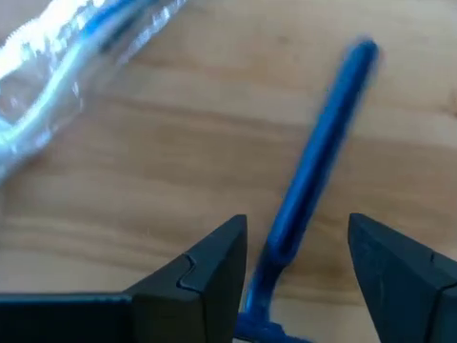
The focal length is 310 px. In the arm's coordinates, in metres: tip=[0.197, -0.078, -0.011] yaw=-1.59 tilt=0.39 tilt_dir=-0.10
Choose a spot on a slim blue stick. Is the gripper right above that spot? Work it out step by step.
Slim blue stick: at (320, 143)
Going straight down, the gripper lands at: (302, 222)
Gap right in the image ≈ 0.006 m
Gap up in the image ≈ 0.029 m
Image right, in the arm's axes = (cos(yaw), sin(yaw)) = (cos(-1.59), sin(-1.59)) = (-0.019, -1.000)
Image up, in the arm's axes = (-sin(yaw), cos(yaw)) = (1.000, -0.019)
Move = gap right × image right + gap up × image up = 0.006 × (-0.019, -1.000) + 0.029 × (1.000, -0.019) = (0.029, -0.007) m
New position = tip + move = (0.197, -0.078) + (0.029, -0.007) = (0.226, -0.085) m
Distance to move = √(0.029² + (-0.007)²) = 0.030 m
Lined up (within 0.02 m)? 0.030 ≥ 0.02, so no
